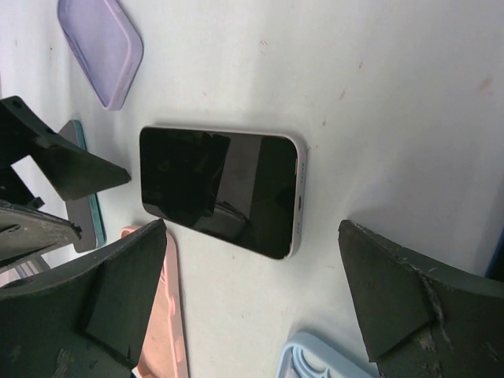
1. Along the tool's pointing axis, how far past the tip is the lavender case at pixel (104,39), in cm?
approx. 19 cm
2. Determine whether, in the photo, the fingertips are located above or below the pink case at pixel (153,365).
above
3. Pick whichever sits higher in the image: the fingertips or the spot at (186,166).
the spot at (186,166)
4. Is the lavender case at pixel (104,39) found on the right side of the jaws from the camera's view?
no
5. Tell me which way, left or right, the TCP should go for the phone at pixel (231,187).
left
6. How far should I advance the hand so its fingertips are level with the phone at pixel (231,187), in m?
approx. 0.04 m
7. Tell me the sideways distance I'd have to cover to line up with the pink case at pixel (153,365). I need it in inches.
left 4 in
